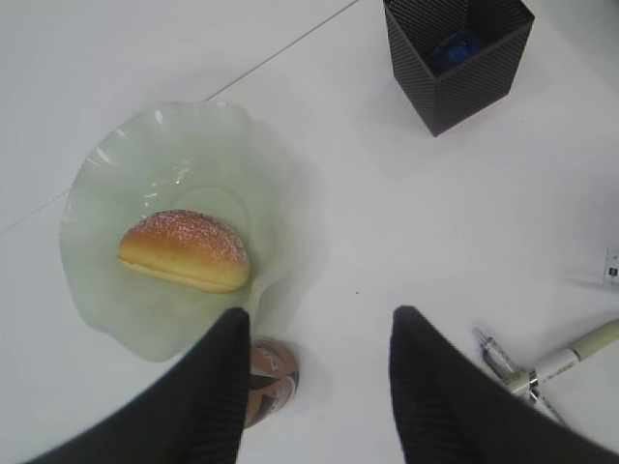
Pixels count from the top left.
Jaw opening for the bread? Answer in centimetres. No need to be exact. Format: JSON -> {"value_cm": 6}
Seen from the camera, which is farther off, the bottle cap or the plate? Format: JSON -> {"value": "plate"}
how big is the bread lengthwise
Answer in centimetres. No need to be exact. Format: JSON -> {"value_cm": 11}
